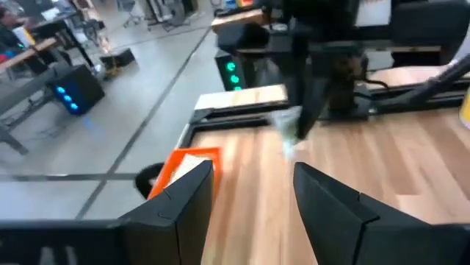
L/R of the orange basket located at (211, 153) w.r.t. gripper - Left.
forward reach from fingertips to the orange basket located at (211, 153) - 342 millimeters.
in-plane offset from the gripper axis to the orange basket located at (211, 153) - Left 63 millimeters, down 144 millimeters.
